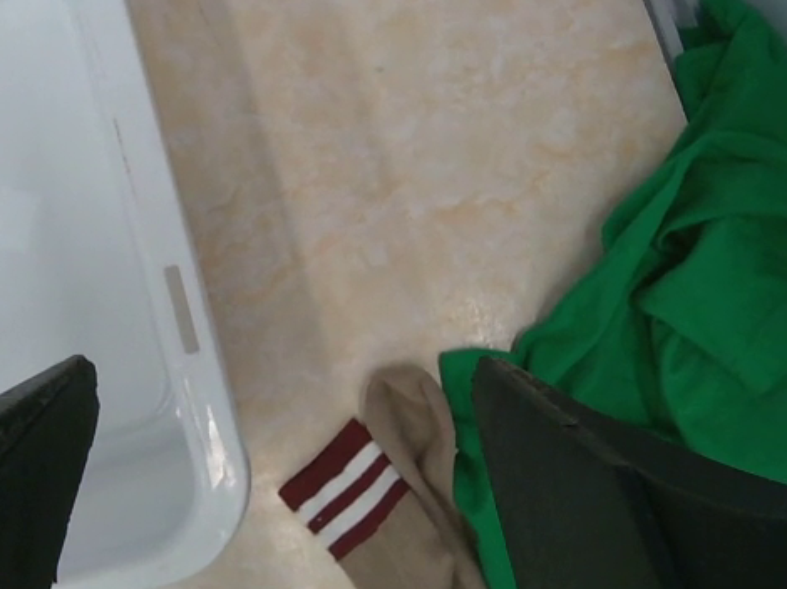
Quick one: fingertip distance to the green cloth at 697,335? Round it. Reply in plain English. From the end effector fingertips to the green cloth at 697,335 it is 30 centimeters.
